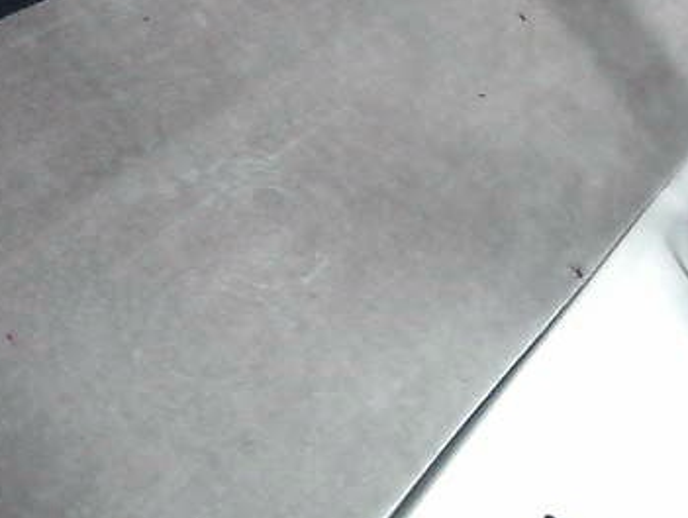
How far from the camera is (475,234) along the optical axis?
0.438 metres

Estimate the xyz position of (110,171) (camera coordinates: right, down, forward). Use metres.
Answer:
(-0.094, -0.035, 0.362)

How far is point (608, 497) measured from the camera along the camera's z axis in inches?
16.02

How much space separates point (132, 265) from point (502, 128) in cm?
22.4

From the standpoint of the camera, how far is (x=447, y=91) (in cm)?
47.3

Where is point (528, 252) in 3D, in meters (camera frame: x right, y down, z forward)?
(0.093, -0.003, 0.450)

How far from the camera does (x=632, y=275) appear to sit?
0.478m

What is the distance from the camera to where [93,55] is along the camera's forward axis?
38.2cm

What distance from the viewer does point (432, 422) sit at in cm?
38.0

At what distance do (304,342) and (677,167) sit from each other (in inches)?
11.21

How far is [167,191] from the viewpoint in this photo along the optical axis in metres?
0.370

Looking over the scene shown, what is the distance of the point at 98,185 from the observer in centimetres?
35.7

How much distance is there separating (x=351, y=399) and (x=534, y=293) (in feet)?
0.405

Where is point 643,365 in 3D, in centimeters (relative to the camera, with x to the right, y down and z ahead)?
(15.3, 5.5, 45.3)

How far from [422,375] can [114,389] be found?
135 millimetres

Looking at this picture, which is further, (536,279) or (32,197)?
(536,279)

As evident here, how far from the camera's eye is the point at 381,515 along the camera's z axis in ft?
1.150

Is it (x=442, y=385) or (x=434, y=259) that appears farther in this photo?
(x=434, y=259)

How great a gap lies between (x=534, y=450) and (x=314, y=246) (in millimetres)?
136

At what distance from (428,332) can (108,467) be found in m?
0.156

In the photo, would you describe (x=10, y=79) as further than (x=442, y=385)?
No

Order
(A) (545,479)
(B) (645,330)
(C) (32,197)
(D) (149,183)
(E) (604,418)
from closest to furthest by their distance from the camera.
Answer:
(C) (32,197)
(D) (149,183)
(A) (545,479)
(E) (604,418)
(B) (645,330)

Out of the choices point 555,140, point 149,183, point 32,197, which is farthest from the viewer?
point 555,140
